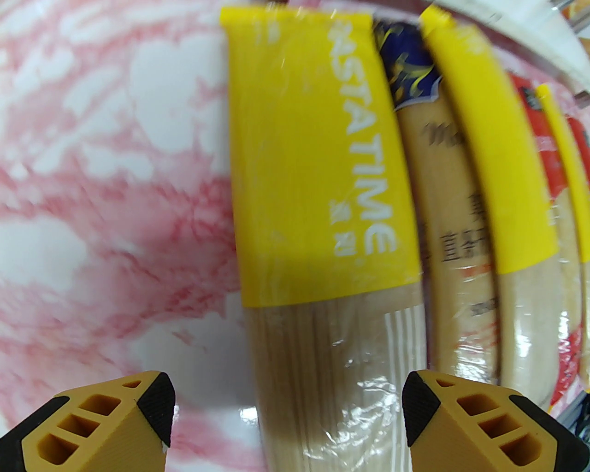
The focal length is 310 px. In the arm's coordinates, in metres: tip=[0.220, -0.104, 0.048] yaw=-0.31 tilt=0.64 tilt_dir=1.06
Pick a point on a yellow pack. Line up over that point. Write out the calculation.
Yellow pack: pixel (324, 218)
Where the gripper would land: (260, 363)
Offset right in the image ~ 0.025 m
Offset up in the image ~ 0.057 m
Image right, in the arm's axes = (cos(yaw), sin(yaw)) = (cos(-0.31), sin(-0.31)) = (0.952, -0.305)
Image up, in the arm's axes = (-sin(yaw), cos(yaw)) = (0.305, 0.952)
Move = offset right * image right + offset up * image up = 0.025 * (0.952, -0.305) + 0.057 * (0.305, 0.952) = (0.041, 0.047) m
New position = tip + move = (0.220, -0.104) + (0.041, 0.047) = (0.261, -0.057) m
Length of the move = sqrt(0.041**2 + 0.047**2) = 0.062 m
Already lined up (within 0.02 m)? 0.062 >= 0.02, so no
